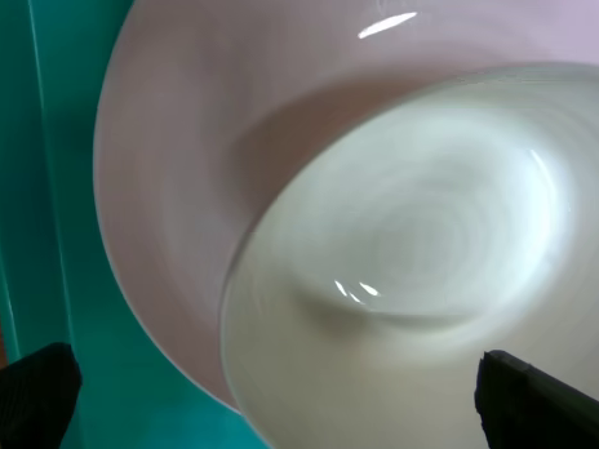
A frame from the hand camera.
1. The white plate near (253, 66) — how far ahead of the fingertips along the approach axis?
Looks like 2.0 inches.
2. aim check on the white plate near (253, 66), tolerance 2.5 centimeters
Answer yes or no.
no
